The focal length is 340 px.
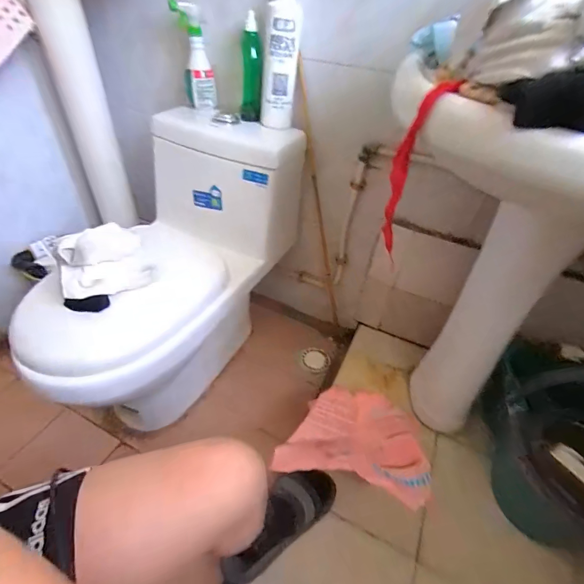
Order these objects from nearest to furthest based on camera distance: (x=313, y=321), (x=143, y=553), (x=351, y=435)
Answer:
(x=143, y=553) < (x=351, y=435) < (x=313, y=321)

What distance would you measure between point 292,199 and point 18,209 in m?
0.92

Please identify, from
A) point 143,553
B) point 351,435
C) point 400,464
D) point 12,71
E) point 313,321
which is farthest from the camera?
point 313,321

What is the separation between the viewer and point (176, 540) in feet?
1.17

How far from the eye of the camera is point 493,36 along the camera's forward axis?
0.33m

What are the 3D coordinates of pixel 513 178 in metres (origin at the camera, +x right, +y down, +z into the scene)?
(0.247, -0.127, 0.378)

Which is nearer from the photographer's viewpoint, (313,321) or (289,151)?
(289,151)

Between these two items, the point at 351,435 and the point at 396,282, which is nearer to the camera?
the point at 351,435

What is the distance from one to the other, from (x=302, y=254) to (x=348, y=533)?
29.06 inches

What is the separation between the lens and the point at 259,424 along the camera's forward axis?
961 millimetres

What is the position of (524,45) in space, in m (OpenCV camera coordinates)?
(0.208, -0.221, 0.303)

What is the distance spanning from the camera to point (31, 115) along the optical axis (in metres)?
0.92

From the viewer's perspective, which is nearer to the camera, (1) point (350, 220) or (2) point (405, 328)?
(1) point (350, 220)

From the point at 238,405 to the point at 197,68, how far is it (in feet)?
2.98

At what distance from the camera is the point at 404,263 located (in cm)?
94.4

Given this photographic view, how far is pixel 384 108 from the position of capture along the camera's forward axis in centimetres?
74.8

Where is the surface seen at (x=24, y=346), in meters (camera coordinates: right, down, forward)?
(-0.458, 0.094, 0.582)

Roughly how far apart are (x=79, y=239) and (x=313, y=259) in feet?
2.15

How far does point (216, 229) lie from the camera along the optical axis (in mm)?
857

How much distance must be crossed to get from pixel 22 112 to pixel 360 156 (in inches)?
35.17

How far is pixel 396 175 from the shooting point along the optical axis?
43.6cm

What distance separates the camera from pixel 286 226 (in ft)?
2.70

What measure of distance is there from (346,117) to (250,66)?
253mm
